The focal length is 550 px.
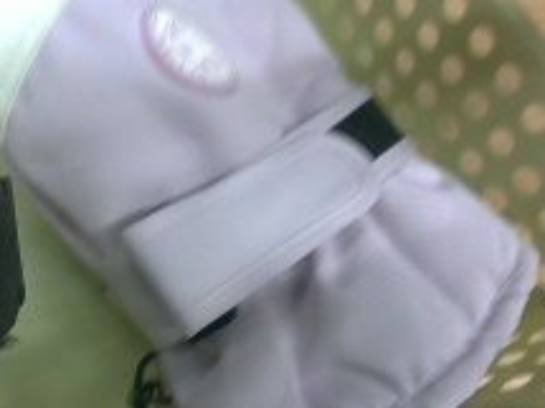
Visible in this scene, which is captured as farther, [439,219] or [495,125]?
[495,125]

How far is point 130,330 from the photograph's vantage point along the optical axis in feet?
0.593

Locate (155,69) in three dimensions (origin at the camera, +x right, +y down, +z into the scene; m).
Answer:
(-0.029, -0.033, 0.131)

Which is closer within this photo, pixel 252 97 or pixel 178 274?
pixel 178 274

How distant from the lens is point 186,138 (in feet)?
0.436

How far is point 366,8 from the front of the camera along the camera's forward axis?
8.41 inches

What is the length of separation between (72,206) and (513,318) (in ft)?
0.385

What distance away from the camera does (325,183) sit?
5.52 inches

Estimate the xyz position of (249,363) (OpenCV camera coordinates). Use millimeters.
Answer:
(-6, 39, 136)

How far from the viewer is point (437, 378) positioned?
5.46 inches

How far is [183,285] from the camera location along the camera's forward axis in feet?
0.378

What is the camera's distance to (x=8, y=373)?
0.543 ft

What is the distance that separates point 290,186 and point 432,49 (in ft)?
0.307

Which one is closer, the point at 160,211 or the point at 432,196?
the point at 160,211

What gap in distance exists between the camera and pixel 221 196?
0.128m

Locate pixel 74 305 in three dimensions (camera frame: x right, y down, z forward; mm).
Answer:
(-65, 33, 178)

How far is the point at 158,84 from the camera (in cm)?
13.1

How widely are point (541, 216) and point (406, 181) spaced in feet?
0.183

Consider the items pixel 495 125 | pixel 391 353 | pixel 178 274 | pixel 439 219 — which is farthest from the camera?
pixel 495 125

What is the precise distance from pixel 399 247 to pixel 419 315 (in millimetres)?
18

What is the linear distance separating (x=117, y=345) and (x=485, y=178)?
0.452 ft

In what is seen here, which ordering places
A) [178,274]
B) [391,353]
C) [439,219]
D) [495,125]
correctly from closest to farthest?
[178,274] → [391,353] → [439,219] → [495,125]

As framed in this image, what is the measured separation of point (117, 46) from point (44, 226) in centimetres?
8.1
